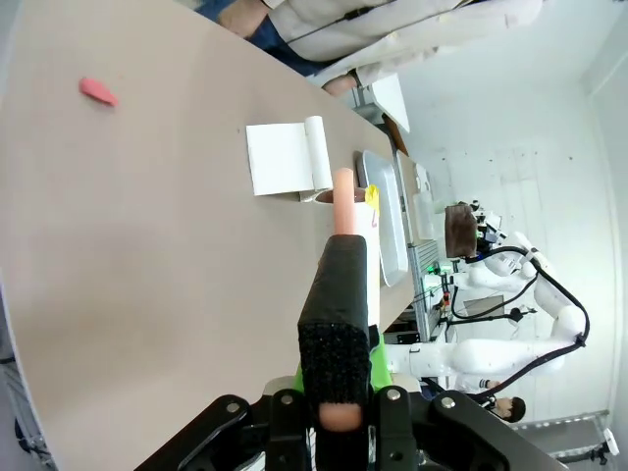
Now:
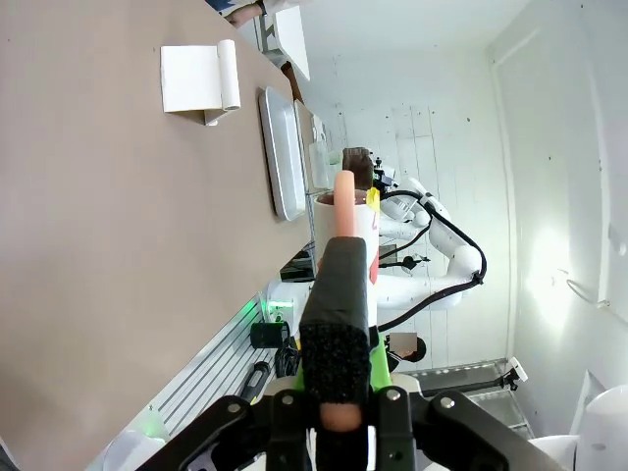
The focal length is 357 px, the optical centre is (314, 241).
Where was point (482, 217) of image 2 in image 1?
[589, 261]
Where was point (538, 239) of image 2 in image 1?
out of view
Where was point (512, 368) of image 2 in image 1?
[605, 441]
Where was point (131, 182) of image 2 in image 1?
[221, 272]
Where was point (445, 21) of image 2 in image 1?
[537, 55]
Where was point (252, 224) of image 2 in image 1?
hidden
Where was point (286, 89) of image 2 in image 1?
[384, 148]
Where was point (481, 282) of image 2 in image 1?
[583, 344]
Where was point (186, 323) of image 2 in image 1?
hidden
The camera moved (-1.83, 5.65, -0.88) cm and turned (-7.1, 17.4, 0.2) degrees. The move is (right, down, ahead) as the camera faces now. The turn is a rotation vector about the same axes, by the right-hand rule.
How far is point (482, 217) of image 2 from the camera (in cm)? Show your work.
Same point in image 1: (589, 261)
Lens distortion: too large to triangulate
Estimated depth ≈ 366.5 cm
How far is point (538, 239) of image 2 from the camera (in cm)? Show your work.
Same point in image 1: out of view, so can't triangulate
Estimated depth ≈ 294.7 cm
